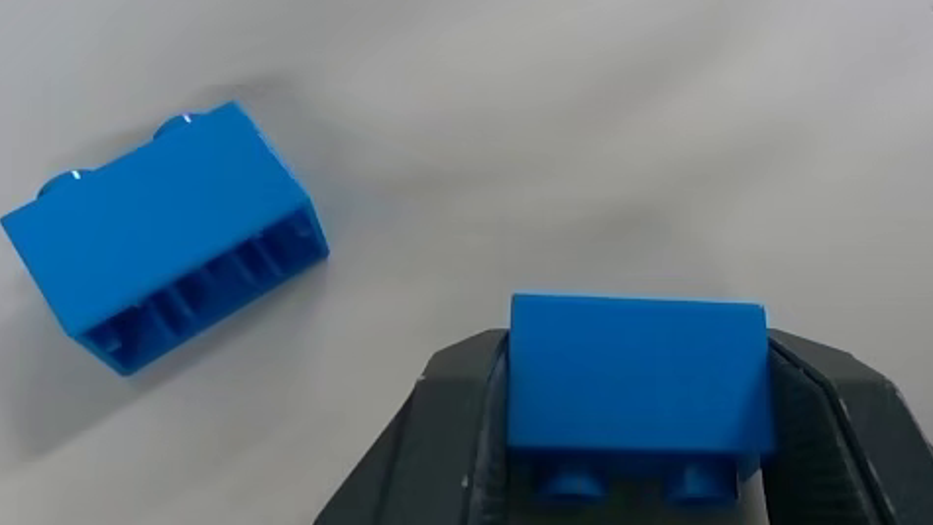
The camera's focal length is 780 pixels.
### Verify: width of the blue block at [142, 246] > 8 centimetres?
No.

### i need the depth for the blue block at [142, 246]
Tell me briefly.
It's about 10.0 centimetres away.

